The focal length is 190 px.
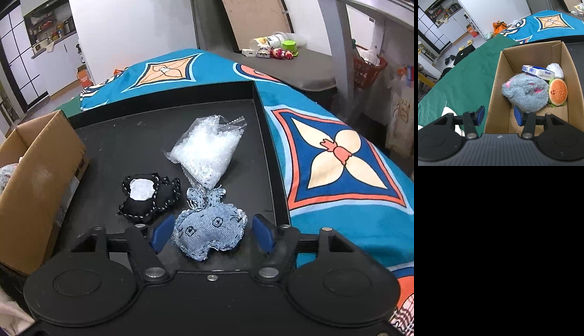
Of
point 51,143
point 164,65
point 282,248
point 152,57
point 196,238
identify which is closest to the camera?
point 282,248

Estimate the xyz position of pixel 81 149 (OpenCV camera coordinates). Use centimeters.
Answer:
(-17.7, -2.7, 21.5)

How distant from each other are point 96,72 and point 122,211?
147.7 centimetres

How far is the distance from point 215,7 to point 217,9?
0.013 m

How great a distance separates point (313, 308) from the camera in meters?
0.036

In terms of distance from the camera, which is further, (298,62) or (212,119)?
(298,62)

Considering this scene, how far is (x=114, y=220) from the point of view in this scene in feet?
0.597

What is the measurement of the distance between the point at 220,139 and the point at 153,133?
0.121m

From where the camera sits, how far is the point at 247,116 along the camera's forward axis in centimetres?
26.3

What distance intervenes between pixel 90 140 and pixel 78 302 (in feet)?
1.059

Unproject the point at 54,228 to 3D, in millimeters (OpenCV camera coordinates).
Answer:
(-181, 66, 157)

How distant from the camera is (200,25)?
0.542m

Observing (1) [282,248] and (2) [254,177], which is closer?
(1) [282,248]

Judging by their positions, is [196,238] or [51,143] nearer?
[196,238]

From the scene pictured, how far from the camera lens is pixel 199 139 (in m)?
0.199

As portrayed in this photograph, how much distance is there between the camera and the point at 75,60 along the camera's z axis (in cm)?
167.2

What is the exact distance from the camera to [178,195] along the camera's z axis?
18.7cm

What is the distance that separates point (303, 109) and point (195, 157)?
185 millimetres

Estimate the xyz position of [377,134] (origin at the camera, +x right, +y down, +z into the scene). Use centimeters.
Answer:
(55.7, -12.0, 46.8)

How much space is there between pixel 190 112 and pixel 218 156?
0.130 metres

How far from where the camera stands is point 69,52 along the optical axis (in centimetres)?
156.0

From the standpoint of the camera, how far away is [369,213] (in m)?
0.147

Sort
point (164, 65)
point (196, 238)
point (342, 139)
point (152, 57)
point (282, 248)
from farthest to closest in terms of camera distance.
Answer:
1. point (152, 57)
2. point (164, 65)
3. point (342, 139)
4. point (196, 238)
5. point (282, 248)
